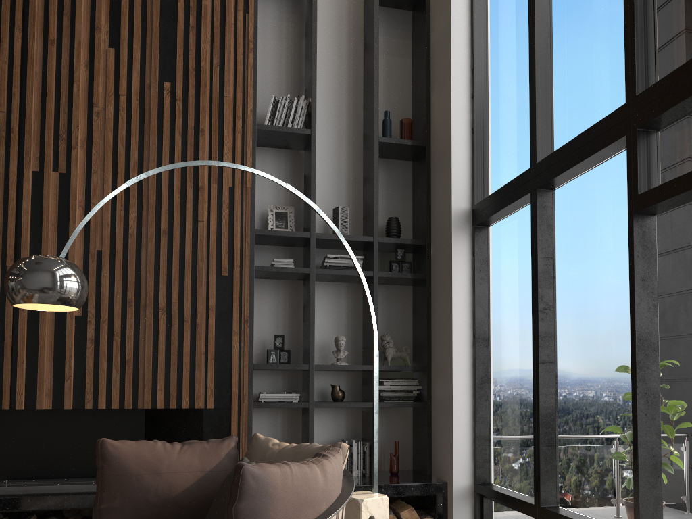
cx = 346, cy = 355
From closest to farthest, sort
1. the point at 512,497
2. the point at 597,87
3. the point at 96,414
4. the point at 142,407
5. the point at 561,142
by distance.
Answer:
the point at 597,87
the point at 561,142
the point at 512,497
the point at 142,407
the point at 96,414

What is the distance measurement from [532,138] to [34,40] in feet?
11.1

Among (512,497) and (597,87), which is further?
(512,497)

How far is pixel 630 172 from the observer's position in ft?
9.08

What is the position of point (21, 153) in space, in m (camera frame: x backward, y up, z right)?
(-4.00, 1.37, -2.19)

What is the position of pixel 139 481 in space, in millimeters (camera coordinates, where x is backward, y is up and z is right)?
(-3021, -642, -1055)

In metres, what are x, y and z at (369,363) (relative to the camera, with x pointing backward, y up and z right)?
(-4.76, -0.07, 0.19)

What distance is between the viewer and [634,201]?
2.74m

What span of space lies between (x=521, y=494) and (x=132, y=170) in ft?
11.3

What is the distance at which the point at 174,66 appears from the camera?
14.0 feet

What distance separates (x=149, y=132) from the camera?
419 cm

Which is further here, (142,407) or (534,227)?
(142,407)

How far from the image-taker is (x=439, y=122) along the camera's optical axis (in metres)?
4.67

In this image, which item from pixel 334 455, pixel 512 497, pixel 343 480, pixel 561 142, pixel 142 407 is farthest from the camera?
pixel 142 407

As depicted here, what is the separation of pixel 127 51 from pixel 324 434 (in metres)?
3.19

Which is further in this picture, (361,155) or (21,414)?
(361,155)

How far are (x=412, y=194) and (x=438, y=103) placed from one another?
0.77 m

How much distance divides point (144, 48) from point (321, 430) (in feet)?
10.3

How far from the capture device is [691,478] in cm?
553

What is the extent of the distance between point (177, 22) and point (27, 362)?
8.66 feet

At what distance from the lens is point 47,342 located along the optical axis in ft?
13.0

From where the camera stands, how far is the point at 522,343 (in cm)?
390

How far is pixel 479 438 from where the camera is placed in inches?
170
